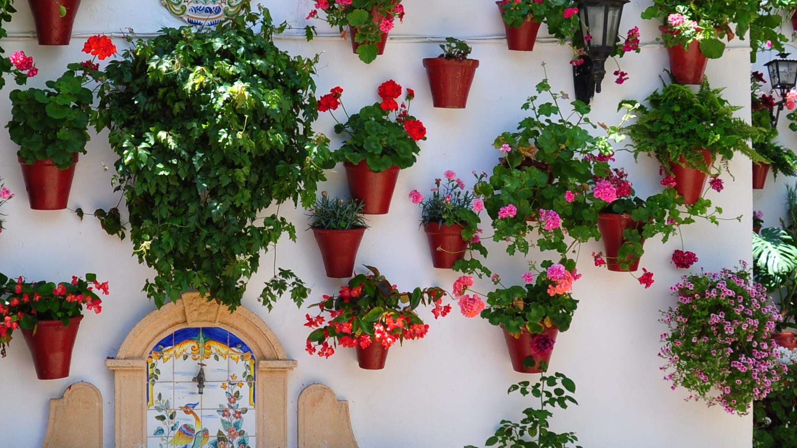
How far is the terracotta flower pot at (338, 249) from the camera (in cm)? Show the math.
Edges: (312, 231), (364, 231)
True size: about 24.7 cm
Size in the image = 364 - 312 = 52 px
Focal length: about 1260 px
Depth = focal length * true size / size in the image = 1260 * 24.7 / 52 = 598.5 cm
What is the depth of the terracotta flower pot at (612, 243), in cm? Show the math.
Edges: (617, 213), (617, 270)
True size: about 27.5 cm
Size in the image = 270 - 213 = 57 px
Depth = focal length * true size / size in the image = 1260 * 27.5 / 57 = 607.9 cm
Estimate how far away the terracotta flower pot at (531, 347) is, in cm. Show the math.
Edges: (504, 334), (557, 334)
True size: about 25.5 cm
Size in the image = 557 - 504 = 53 px
Depth = focal length * true size / size in the image = 1260 * 25.5 / 53 = 606.2 cm
